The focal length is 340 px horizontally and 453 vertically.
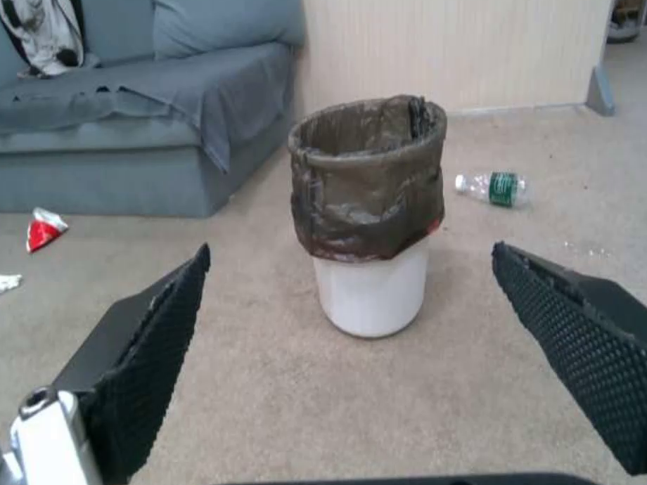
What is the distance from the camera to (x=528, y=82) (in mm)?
1421

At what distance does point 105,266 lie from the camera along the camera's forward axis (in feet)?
2.882

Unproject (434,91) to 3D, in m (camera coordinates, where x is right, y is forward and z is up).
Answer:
(0.485, 1.516, 0.492)

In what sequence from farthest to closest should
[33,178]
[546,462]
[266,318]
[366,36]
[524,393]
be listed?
[366,36] > [33,178] > [266,318] > [524,393] > [546,462]

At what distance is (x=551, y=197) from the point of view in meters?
0.857

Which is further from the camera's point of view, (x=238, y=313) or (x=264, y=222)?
(x=264, y=222)

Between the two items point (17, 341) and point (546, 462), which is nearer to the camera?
point (546, 462)

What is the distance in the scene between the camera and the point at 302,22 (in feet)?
4.943

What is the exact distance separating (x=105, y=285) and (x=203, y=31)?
948mm

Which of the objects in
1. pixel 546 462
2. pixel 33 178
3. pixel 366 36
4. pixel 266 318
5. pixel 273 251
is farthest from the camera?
pixel 366 36

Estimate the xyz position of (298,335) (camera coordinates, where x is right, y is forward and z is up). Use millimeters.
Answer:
(-45, 617, -125)

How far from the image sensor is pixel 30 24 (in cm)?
160.4

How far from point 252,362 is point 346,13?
1.267 metres

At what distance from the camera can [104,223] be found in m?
1.089

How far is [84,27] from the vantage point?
161.2 centimetres

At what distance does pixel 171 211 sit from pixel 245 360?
643mm

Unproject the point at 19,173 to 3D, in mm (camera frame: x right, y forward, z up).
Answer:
(-1059, 1185, 181)

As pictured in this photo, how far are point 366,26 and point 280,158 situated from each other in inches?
22.56

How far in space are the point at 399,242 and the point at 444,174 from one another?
60.8 centimetres

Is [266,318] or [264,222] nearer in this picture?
[266,318]

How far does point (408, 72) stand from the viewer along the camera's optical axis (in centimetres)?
151.1

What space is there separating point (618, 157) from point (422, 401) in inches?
36.39

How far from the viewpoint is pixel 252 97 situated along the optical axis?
1168 millimetres
